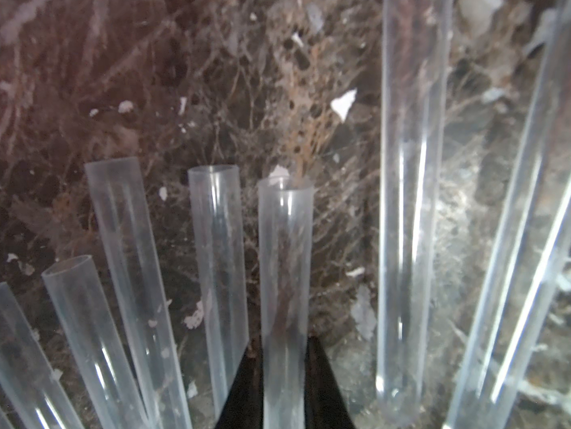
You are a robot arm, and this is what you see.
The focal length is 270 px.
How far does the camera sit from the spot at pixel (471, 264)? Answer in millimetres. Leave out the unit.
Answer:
88
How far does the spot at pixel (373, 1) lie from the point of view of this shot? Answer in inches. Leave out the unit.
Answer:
2.8
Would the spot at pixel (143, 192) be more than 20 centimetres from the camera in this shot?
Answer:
no
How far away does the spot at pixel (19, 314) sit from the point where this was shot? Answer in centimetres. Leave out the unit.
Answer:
11.4
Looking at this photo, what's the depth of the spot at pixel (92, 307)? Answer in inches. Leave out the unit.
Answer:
4.2
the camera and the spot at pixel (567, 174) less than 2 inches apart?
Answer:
no
